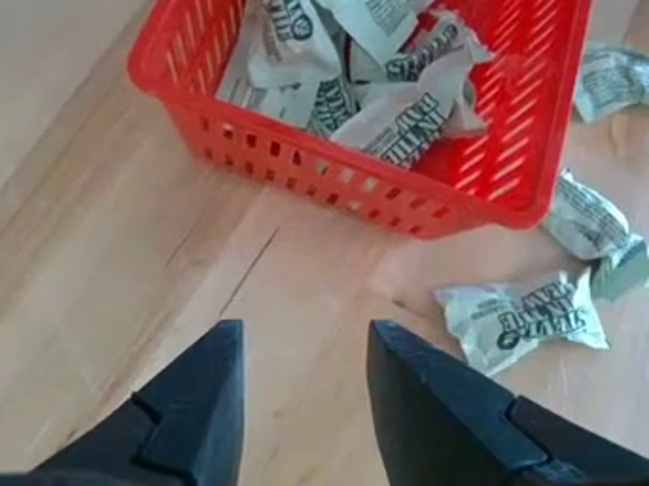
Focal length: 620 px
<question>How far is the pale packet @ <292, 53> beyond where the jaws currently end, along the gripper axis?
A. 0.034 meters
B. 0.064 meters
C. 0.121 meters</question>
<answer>C. 0.121 meters</answer>
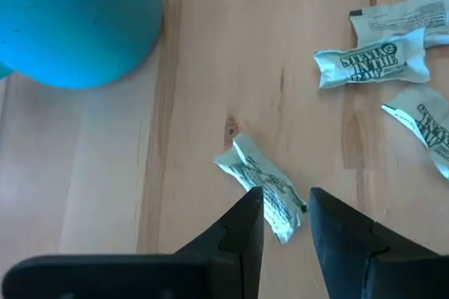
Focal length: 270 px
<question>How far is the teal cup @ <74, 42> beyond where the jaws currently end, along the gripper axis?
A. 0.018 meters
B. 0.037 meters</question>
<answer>B. 0.037 meters</answer>
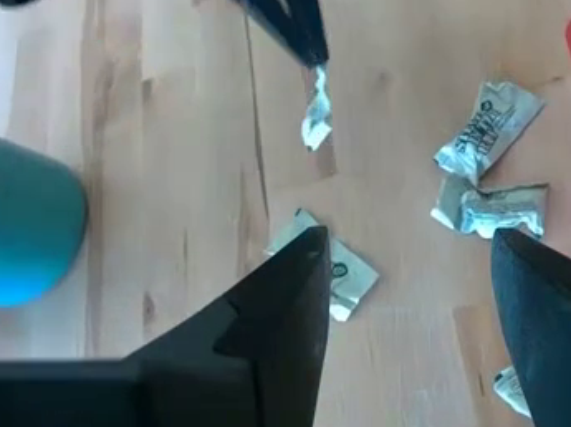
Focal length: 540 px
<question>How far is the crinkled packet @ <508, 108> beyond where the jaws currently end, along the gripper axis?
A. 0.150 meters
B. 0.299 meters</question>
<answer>A. 0.150 meters</answer>
